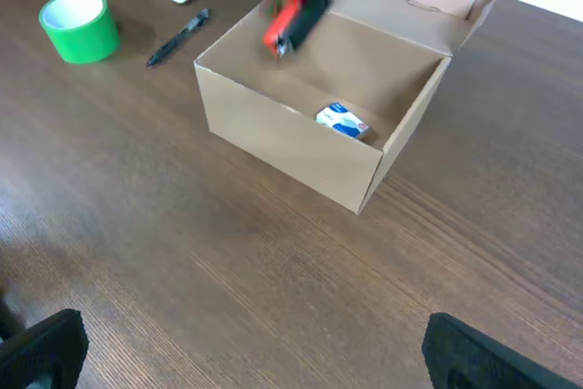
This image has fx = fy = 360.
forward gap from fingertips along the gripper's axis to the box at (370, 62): 326 mm
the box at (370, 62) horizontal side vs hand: right
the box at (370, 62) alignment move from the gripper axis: 118 mm right; 45 mm up
